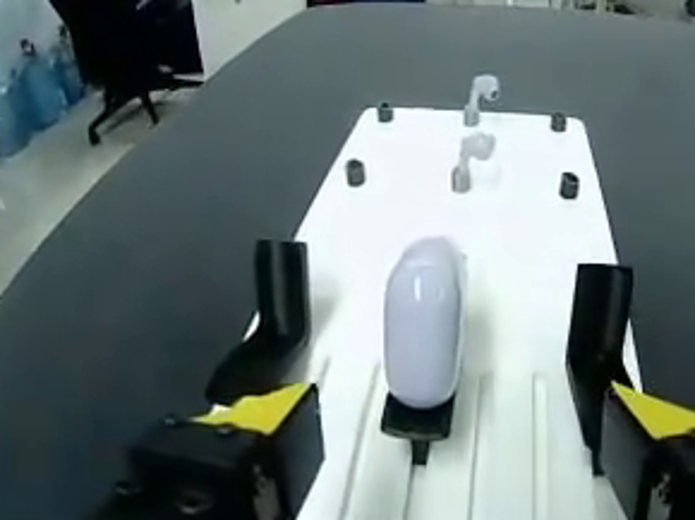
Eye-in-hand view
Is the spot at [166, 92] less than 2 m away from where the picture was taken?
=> No.
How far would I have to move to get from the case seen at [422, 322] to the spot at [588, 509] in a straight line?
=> 0.083 m.
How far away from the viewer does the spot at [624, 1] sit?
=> 2.351 m.
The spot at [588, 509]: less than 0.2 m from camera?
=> Yes.
